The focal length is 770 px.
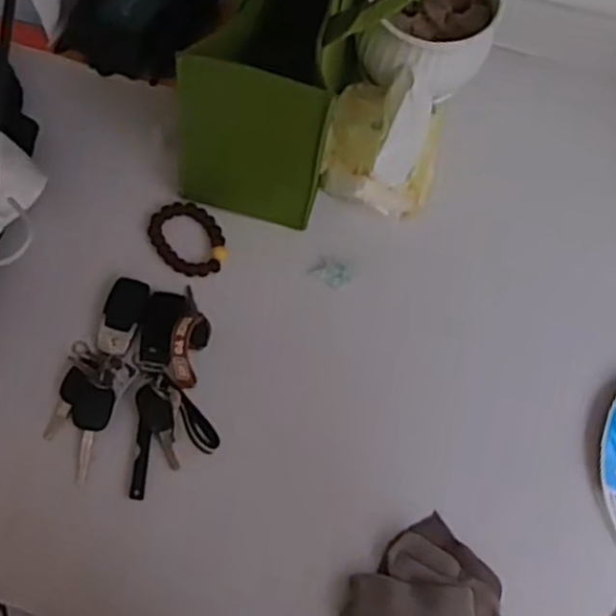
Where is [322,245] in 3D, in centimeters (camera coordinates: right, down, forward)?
(1.3, -6.0, 74.2)

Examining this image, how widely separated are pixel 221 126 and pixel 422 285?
24.4 cm

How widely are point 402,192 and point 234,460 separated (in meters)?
0.299

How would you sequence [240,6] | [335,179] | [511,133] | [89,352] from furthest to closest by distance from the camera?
[511,133] → [335,179] → [89,352] → [240,6]

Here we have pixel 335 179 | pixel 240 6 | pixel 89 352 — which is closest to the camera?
pixel 240 6

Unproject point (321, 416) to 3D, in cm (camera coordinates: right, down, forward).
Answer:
(1.2, 9.9, 70.5)

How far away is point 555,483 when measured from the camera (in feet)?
2.211

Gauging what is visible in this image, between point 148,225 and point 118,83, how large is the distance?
15.8 cm

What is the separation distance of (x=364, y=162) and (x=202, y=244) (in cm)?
17.4

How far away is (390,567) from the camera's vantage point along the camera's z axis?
62.6 cm

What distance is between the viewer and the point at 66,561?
0.620 meters

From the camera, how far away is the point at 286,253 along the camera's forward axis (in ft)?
2.411

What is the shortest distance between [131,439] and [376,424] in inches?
8.62

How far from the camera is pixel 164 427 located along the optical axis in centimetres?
65.4

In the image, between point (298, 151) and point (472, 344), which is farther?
point (472, 344)

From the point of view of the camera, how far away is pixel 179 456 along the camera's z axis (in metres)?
0.652

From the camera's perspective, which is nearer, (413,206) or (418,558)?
(418,558)

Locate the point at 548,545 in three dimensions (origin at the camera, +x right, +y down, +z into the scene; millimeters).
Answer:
(197, 197, 656)

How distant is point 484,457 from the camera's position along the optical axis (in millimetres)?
675

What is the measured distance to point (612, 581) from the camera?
0.652 metres

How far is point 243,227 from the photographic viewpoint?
740mm

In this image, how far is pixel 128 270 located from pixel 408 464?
308 millimetres
